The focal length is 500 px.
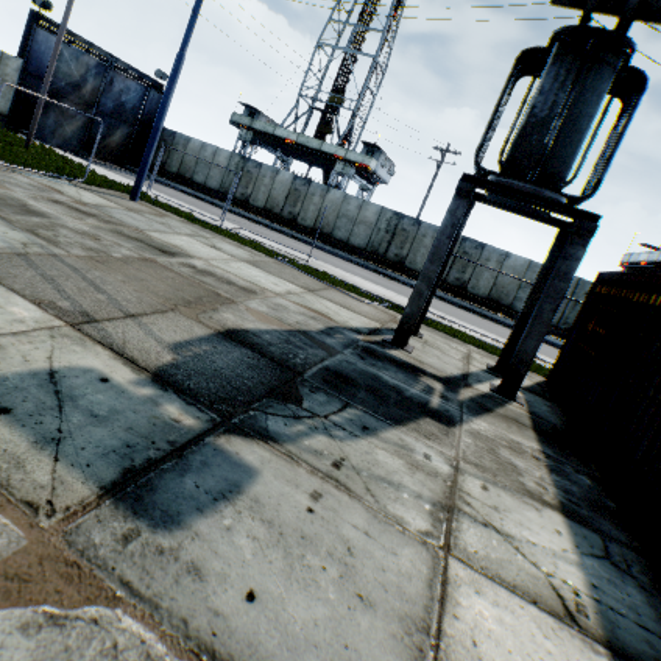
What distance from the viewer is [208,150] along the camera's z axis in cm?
3260

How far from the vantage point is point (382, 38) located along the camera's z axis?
1579 inches

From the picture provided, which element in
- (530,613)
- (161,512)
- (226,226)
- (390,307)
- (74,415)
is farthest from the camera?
(226,226)

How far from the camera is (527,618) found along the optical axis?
12.5 ft

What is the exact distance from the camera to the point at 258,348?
673 centimetres

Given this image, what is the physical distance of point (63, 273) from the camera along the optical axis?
247 inches

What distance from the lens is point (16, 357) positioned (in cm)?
392

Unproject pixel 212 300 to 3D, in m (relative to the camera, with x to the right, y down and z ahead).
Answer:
(-1.97, -0.52, 8.09)

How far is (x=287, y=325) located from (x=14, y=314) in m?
4.58

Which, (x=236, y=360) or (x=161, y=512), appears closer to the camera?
(x=161, y=512)

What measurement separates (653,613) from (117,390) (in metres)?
4.68

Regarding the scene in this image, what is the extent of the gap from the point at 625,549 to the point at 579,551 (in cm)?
83

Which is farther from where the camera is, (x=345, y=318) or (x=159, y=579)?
(x=345, y=318)

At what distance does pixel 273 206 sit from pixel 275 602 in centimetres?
3072

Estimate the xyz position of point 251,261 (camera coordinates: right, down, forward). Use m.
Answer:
(-2.21, -1.95, 13.52)

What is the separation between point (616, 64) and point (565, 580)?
8470mm

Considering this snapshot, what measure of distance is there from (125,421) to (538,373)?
42.1 feet

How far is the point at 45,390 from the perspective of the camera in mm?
3689

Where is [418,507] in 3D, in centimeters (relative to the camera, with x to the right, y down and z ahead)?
(70, 146, 458)

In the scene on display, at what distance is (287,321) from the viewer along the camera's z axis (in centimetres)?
873

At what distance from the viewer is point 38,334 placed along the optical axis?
444cm

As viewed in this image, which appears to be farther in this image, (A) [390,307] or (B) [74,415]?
(A) [390,307]

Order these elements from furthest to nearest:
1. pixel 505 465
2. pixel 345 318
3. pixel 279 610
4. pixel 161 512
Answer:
pixel 345 318 > pixel 505 465 > pixel 161 512 > pixel 279 610
